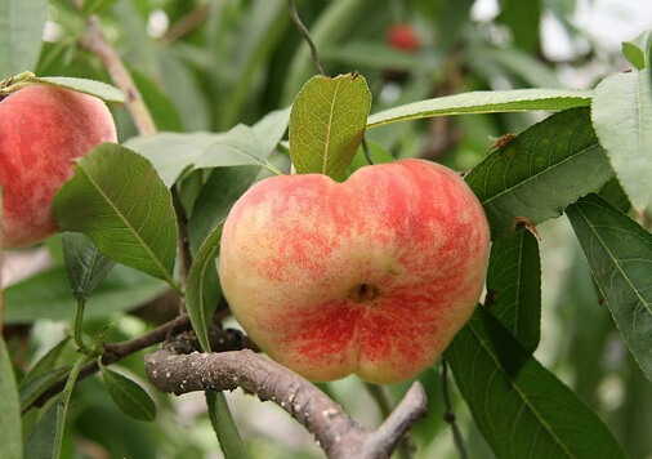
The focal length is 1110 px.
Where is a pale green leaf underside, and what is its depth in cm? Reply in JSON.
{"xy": [486, 105], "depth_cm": 31.8}
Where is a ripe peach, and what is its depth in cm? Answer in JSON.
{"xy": [356, 268], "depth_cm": 30.2}
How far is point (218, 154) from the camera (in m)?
0.362
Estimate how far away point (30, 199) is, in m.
0.319
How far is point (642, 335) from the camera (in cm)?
32.0
